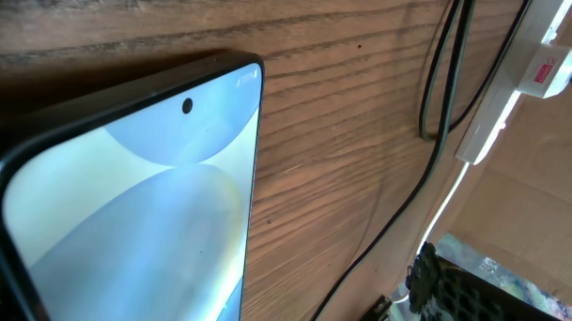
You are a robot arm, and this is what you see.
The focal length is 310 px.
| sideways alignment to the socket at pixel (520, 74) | Right: 262 mm. |
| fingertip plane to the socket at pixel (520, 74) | 255 mm. |
